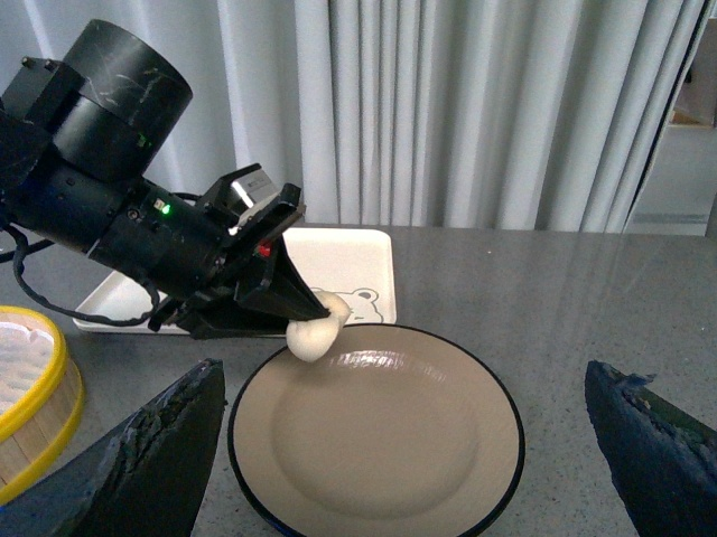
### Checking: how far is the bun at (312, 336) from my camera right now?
34.7 cm.

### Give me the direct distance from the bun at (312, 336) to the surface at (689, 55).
62.9 cm.

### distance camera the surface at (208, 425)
9.1 cm.

